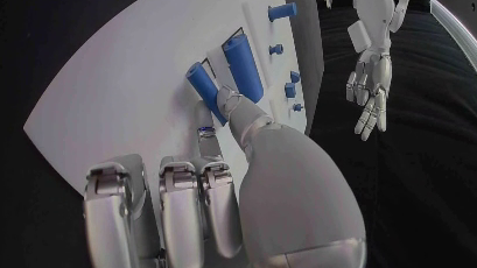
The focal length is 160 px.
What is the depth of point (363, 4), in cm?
21.3
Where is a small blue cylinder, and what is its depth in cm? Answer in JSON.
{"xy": [238, 54], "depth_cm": 14.3}
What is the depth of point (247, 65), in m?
0.15
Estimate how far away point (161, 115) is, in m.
0.12
